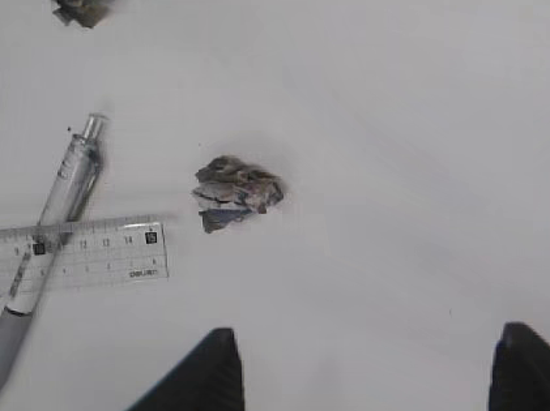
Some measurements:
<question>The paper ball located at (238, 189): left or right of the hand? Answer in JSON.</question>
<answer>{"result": "left"}</answer>
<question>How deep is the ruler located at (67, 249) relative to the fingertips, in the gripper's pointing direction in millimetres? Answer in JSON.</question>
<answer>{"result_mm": 159}</answer>
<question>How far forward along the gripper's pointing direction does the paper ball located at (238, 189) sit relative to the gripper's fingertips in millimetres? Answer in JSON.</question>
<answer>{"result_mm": 156}</answer>
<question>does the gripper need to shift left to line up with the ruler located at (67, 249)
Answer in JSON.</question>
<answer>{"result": true}</answer>
